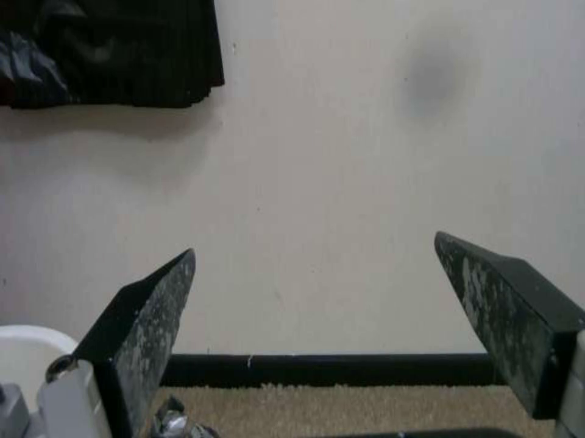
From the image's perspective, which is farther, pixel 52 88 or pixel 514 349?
pixel 52 88

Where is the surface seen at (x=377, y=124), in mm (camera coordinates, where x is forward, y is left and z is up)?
(417, -121, 102)

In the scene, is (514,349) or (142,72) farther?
(142,72)

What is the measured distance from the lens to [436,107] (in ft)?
1.354

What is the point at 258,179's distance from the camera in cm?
43.5

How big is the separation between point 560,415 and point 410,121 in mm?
384

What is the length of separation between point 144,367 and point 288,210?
14.67 inches

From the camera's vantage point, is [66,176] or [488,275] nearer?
[488,275]

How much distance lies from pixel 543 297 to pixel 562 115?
48.7cm

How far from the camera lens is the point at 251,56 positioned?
1.262 feet

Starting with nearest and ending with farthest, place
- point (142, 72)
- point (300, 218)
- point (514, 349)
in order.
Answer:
point (514, 349) < point (142, 72) < point (300, 218)

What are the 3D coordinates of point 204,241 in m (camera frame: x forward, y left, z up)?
(0.463, 0.138, -0.026)

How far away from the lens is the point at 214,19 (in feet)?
1.098

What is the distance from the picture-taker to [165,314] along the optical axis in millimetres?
96

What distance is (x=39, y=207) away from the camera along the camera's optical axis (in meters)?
0.446

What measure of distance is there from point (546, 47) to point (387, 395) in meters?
0.464

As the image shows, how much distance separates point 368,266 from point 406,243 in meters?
0.066

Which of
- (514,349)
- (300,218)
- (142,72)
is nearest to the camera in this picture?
(514,349)

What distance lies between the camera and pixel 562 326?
0.071 meters

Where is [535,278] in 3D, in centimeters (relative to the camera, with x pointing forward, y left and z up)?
(8.6, -7.2, -1.3)

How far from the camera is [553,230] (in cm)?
47.2

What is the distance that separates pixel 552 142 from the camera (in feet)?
1.419

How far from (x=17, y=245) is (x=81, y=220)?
11.8 centimetres
